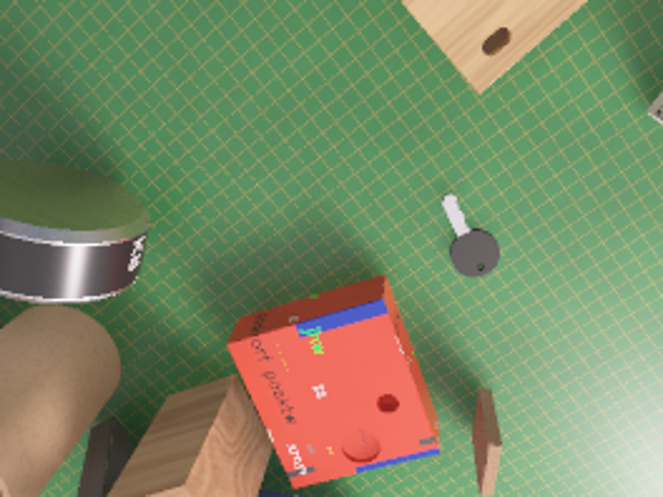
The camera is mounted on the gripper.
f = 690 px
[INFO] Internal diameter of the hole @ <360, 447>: 2 cm
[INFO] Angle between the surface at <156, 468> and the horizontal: 90°
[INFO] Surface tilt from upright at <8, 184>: 0°
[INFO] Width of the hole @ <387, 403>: 1 cm
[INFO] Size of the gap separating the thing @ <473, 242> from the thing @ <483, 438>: 7 cm
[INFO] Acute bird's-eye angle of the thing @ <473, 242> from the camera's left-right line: 54°
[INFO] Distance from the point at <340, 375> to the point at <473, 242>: 9 cm
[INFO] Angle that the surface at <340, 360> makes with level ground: 0°
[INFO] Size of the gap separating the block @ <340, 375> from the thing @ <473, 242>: 3 cm
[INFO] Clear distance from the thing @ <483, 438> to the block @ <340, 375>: 2 cm
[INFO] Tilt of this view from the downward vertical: 21°
